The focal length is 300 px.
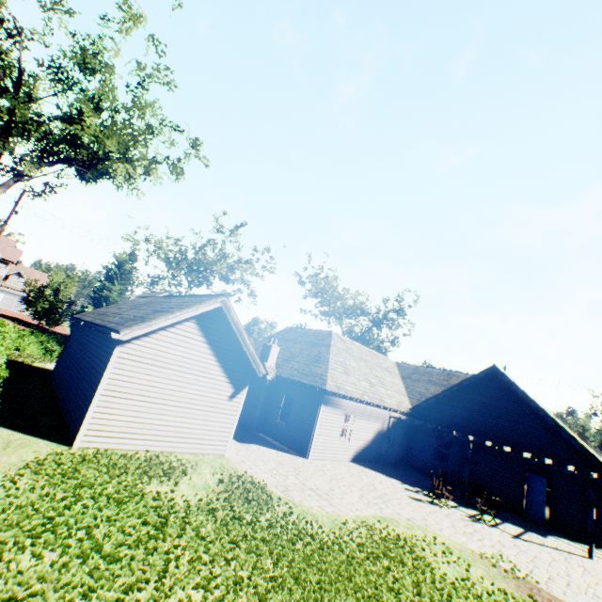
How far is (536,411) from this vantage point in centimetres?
1731

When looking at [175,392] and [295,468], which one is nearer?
[175,392]

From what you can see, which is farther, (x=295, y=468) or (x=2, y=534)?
(x=295, y=468)

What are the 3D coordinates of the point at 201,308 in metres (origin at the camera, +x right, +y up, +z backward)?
(-3.51, -0.25, -10.65)

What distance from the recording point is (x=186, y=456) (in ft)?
34.4

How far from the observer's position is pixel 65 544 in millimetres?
4922

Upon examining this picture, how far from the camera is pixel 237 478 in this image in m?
9.76

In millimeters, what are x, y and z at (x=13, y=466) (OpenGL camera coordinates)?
(-6470, -3717, -6777)

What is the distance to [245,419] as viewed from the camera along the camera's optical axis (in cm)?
1841

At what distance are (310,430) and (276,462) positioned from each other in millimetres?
3055

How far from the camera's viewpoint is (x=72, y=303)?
26.7m

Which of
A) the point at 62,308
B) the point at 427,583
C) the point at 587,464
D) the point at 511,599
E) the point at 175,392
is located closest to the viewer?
the point at 427,583

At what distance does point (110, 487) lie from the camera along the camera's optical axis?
7.05 metres

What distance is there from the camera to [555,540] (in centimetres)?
1323

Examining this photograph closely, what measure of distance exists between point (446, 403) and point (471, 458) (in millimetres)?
3433

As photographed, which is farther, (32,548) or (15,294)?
(15,294)

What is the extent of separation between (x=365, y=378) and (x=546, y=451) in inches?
407

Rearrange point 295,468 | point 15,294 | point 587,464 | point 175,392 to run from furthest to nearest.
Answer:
point 15,294 → point 587,464 → point 295,468 → point 175,392

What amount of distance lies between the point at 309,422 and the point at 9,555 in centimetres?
1248

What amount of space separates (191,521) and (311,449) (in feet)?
31.0

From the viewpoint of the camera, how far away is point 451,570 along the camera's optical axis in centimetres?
779

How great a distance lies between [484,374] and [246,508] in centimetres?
1762

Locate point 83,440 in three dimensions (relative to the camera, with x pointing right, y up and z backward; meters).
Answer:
(-6.34, -4.06, -8.76)
